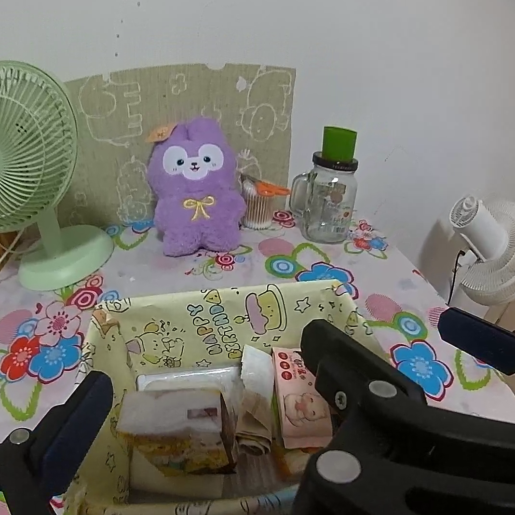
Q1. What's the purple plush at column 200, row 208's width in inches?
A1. 4.9 inches

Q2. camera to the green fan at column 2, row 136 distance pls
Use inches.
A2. 8.1 inches

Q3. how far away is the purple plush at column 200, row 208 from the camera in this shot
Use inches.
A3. 16.2 inches

